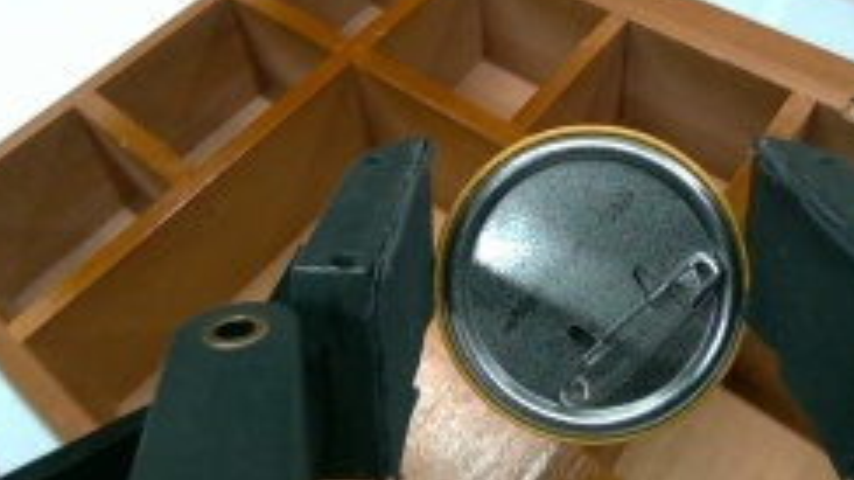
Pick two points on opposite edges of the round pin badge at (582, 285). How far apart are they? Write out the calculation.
Actual size ≈ 3.6 cm
Edge pixels: (439, 285), (740, 285)
Apparent size = 740 - 439 = 301 px
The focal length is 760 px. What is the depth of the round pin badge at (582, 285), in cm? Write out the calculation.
Distance = focal length * actual size / apparent size = 760 * 3.6 / 301 = 9.1 cm
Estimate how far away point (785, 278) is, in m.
0.084
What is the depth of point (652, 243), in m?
0.092
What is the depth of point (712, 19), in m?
0.246
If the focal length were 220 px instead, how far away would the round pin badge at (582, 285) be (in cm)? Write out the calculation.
Distance = focal length * actual size / apparent size = 220 * 3.6 / 301 = 2.6 cm
